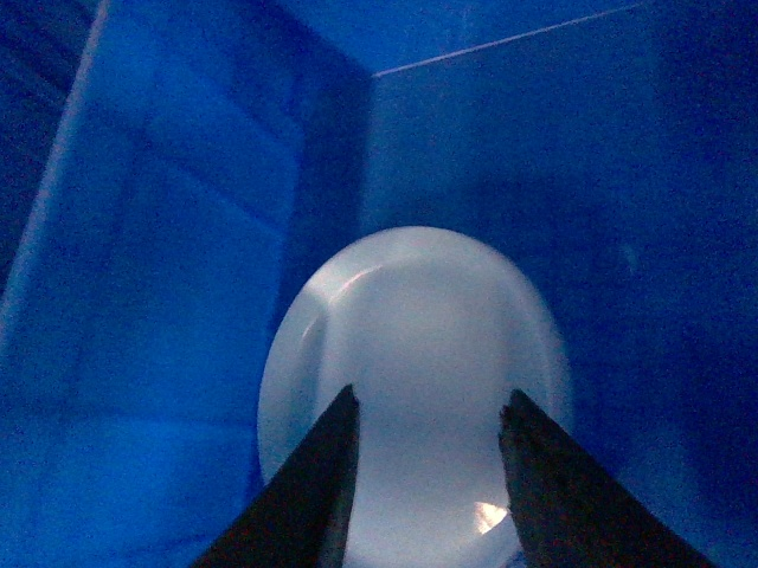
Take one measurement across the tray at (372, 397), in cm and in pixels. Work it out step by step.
Physical span ≈ 18.0 cm
Endpoints: (259, 397), (570, 397)
Span in pixels = 570 − 259 = 311 px
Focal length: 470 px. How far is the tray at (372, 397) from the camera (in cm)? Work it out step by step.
Depth = focal length × physical span / span in pixels = 470 × 18.0 / 311 = 27.2 cm
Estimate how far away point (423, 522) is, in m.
0.24
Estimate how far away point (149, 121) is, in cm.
24.4
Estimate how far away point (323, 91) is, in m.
0.36
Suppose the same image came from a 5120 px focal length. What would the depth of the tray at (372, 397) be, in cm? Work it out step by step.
Depth = focal length × physical span / span in pixels = 5120 × 18.0 / 311 = 296.3 cm
